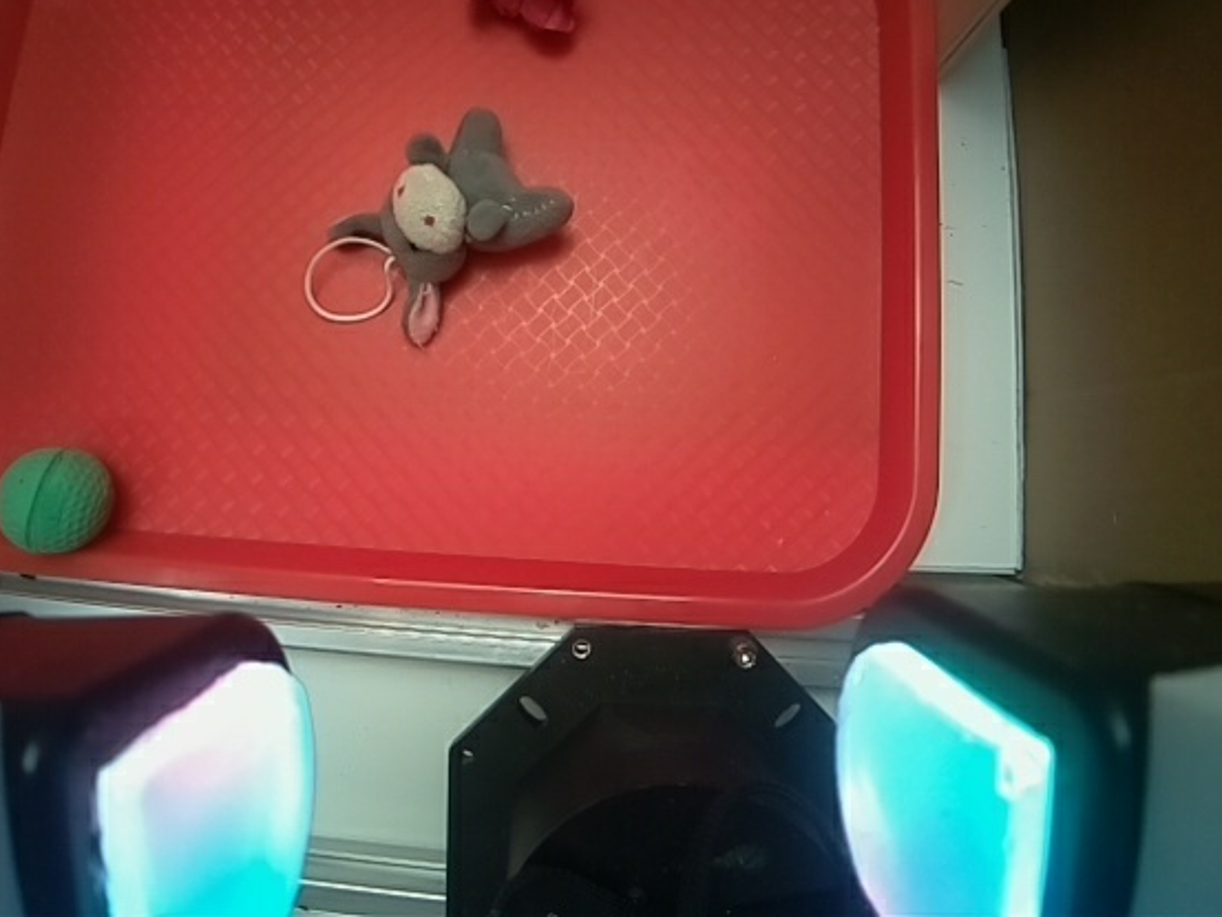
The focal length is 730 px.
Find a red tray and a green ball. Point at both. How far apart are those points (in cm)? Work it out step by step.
Red tray: at (761, 544), depth ≈ 29.1 cm
Green ball: at (54, 498), depth ≈ 26.6 cm
Difference in the image plane ≈ 27.3 cm
Depth difference = 29.1 - 26.6 = 2.5 cm
Straight-line distance = sqrt(difference in the image plane^2 + depth difference^2) = sqrt(27.3^2 + 2.5^2) = 27.4 cm
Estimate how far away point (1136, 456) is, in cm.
24.2
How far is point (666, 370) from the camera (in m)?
0.297
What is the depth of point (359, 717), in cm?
29.0
